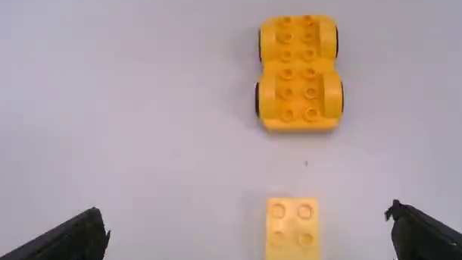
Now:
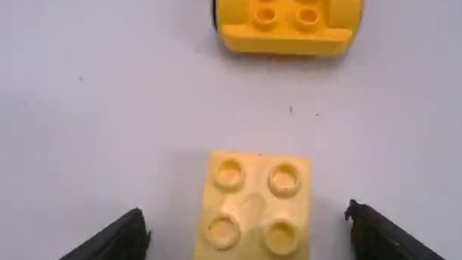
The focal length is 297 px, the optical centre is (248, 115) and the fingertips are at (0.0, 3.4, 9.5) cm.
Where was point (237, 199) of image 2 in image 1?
[283, 222]
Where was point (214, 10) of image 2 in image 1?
[257, 107]
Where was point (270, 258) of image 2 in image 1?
[301, 250]
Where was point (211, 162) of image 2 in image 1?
[268, 204]
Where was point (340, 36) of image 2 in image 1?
[331, 123]
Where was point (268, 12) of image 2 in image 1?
[289, 112]
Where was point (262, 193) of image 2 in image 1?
[294, 218]
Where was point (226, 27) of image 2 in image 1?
[266, 121]
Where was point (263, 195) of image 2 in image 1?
[295, 220]
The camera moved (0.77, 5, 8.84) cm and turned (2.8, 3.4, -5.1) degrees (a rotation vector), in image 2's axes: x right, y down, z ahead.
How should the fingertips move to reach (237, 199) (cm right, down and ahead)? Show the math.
Match in image 1: (283, 222)
Lens distortion: small
Corrected for the turn = (283, 222) rotated by (-2.8, -3.4, 5.1) degrees = (255, 240)
Shift in y = 240 - 199 = 41 px
Pixels from centre = 240 - 115 = 125 px
Depth = (focal length * move down - pixels from centre * move ahead) / shift = (297 * 5 - 125 * 8.84) / 41 = (1485 - 1105) / 41 = 380 / 41 = 9.3 cm
Right of the camera = (x - centre x) * depth / focal length = (237 - 248) * 9.3 / 297 = -0.3 cm
Down from the camera = (y - centre y) * depth / focal length = (199 - 115) * 9.3 / 297 = 2.6 cm
From the fingertips = (right, down, depth) - fingertips = (-0.3, 2.6, 9.3) - (0.0, 3.4, 9.5) = (-0.3, -0.8, -0.2) cm
If I closed now, would that point be between the fingertips? yes
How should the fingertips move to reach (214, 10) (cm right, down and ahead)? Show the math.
Match in image 1: (257, 107)
Lens distortion: small
Corrected for the turn = (257, 107) rotated by (-2.8, -3.4, 5.1) degrees = (239, 122)
Shift in y = 122 - 10 = 112 px
Pixels from centre = 122 - 115 = 7 px
Depth = (focal length * move down - pixels from centre * move ahead) / shift = (297 * 5 - 7 * 8.84) / 112 = (1485 - 61.88) / 112 = 1423.12 / 112 = 12.7 cm
Right of the camera = (x - centre x) * depth / focal length = (214 - 248) * 12.7 / 297 = -1.5 cm
Down from the camera = (y - centre y) * depth / focal length = (10 - 115) * 12.7 / 297 = -4.5 cm
From the fingertips = (right, down, depth) - fingertips = (-1.5, -4.5, 12.7) - (0.0, 3.4, 9.5) = (-1.5, -7.9, 3.2) cm
If I closed now, would that point be between the fingertips? no
